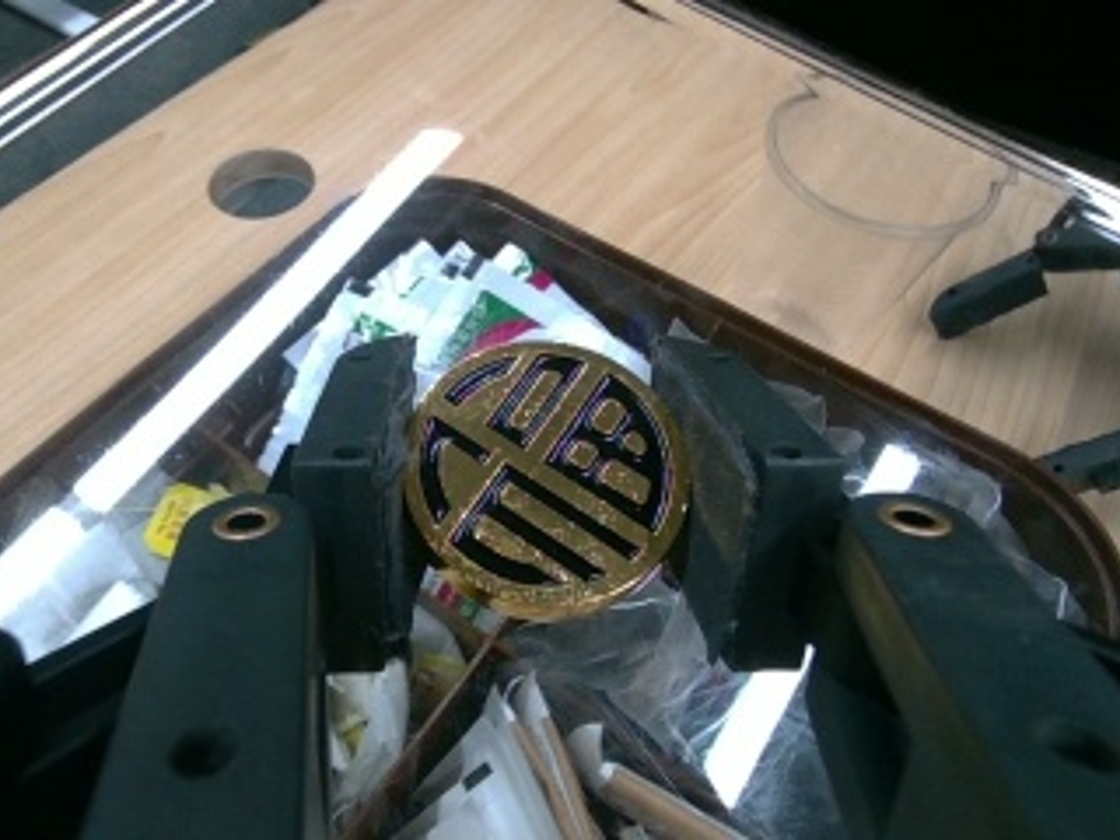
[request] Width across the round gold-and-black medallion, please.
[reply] The round gold-and-black medallion: about 0.036 m.
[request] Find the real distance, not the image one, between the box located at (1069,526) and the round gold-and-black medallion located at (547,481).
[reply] I'd say 0.185 m.
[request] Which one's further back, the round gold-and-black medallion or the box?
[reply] My answer is the box.
